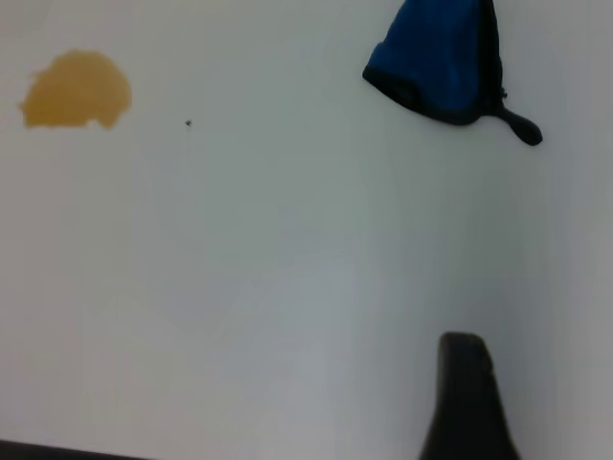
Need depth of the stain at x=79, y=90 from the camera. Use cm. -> That's 54.7 cm.
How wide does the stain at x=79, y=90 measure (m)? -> 0.082 m or so.
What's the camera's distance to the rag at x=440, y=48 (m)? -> Somewhere near 0.519 m.
